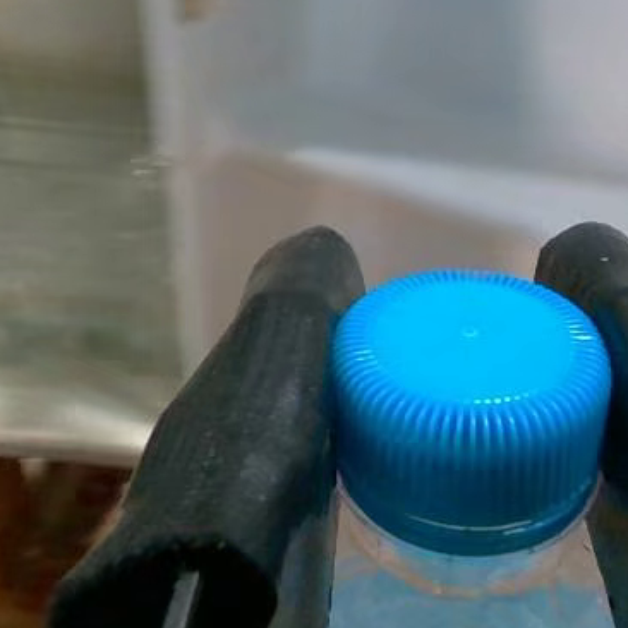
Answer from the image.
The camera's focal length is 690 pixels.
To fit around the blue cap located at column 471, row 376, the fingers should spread 2.6 centimeters.
